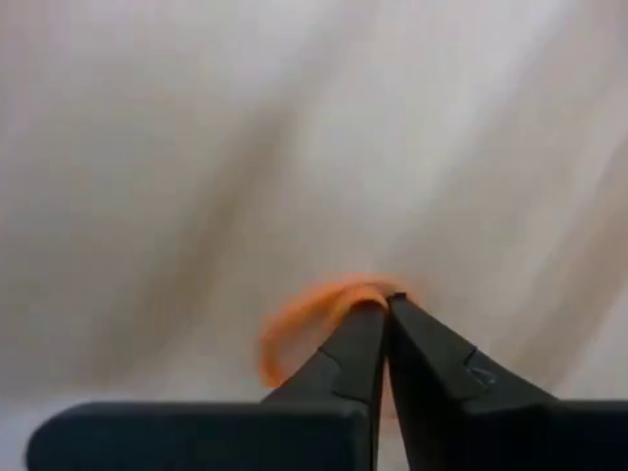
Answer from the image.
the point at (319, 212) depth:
10.4 cm
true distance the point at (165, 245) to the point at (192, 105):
3.1 cm
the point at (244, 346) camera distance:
10.6 cm
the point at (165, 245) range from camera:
9.8 cm
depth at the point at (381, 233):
10.9 cm
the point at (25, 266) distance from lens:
9.3 cm
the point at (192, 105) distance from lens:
9.4 cm
